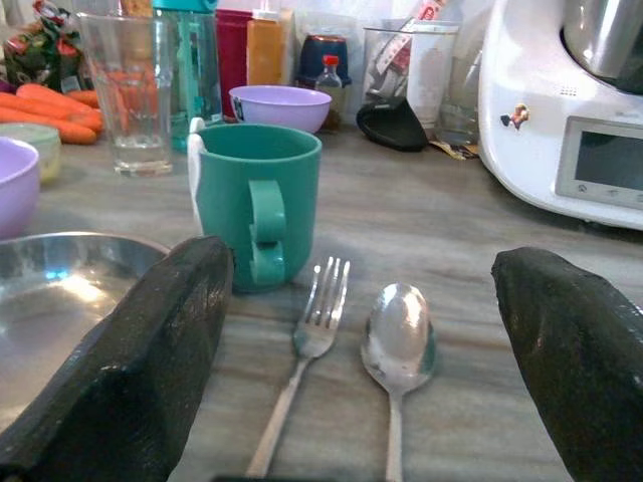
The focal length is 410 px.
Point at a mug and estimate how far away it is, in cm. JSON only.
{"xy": [253, 173], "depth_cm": 21.5}
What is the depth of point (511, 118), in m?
0.422
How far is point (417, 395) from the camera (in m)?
0.204
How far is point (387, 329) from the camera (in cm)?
22.8
